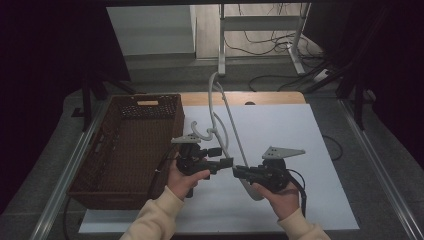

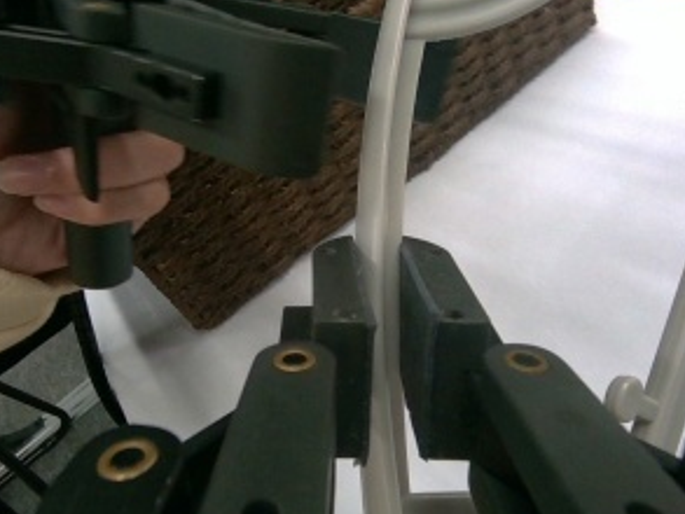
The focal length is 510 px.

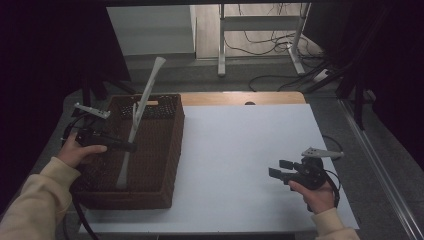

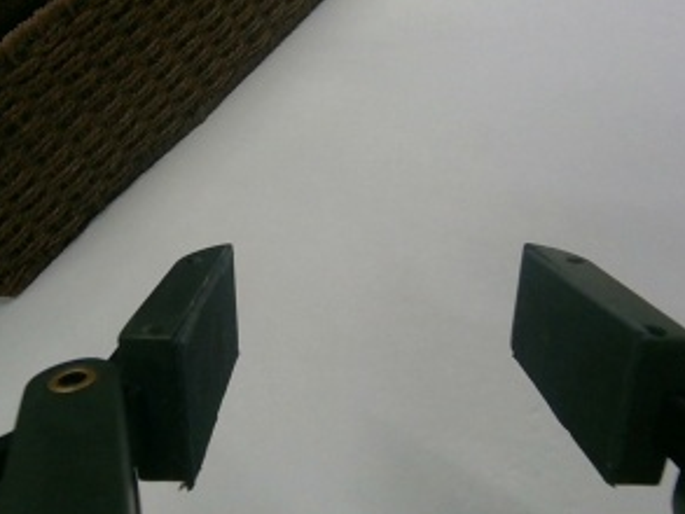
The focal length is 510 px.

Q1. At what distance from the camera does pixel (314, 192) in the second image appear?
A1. 32.0 centimeters

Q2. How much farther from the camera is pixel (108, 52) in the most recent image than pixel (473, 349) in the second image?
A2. 25.5 centimeters

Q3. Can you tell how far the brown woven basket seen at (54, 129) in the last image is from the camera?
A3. 32.3 centimeters

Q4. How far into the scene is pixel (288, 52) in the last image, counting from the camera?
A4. 40.3 centimeters

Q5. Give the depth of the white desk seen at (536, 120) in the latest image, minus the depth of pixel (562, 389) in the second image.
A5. 19.5 centimeters

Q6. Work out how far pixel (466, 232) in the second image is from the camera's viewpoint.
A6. 30.4 centimeters

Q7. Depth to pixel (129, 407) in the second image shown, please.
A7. 30.8 centimeters

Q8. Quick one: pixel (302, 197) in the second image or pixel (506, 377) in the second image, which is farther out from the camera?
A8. Pixel (302, 197) in the second image

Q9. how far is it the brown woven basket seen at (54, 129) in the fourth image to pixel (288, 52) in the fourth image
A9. 18.3 centimeters

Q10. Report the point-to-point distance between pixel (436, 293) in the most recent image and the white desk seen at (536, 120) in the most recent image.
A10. 11.0 centimeters

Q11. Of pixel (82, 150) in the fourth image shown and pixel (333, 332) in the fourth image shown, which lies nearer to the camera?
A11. Pixel (333, 332) in the fourth image shown

